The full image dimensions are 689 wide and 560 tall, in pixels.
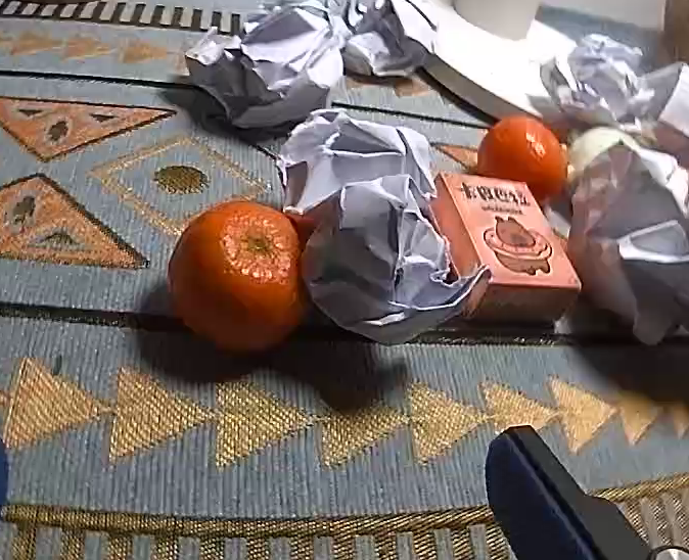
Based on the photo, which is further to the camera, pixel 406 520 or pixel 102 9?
pixel 102 9

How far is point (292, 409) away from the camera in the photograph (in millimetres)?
165

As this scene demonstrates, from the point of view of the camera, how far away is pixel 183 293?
156 millimetres

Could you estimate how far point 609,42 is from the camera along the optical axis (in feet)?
0.94

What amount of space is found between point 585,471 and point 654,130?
0.22m

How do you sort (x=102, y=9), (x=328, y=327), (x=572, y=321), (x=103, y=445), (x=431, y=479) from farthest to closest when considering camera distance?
(x=102, y=9) → (x=572, y=321) → (x=328, y=327) → (x=431, y=479) → (x=103, y=445)

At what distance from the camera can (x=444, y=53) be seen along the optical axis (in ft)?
1.04

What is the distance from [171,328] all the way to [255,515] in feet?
0.20

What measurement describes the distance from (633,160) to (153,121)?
182 mm

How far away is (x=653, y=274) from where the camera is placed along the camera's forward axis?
198 millimetres

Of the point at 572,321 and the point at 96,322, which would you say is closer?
the point at 96,322

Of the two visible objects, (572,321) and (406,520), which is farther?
(572,321)

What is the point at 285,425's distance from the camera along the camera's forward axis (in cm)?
16.1

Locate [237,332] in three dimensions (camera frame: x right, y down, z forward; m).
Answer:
(-0.027, 0.013, 0.157)

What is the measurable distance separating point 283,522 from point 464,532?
0.05m

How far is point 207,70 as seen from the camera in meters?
0.24

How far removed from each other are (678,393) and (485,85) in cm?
17.6

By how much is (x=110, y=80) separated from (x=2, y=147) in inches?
2.56

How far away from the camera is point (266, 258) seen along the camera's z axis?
6.22 inches

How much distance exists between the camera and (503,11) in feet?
1.16

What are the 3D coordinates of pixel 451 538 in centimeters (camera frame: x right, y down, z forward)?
(2.9, 6.6, 15.2)

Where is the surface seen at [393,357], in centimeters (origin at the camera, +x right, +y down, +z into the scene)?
(1.5, 2.3, 18.8)

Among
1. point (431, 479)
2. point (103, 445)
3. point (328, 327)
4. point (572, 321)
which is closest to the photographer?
point (103, 445)
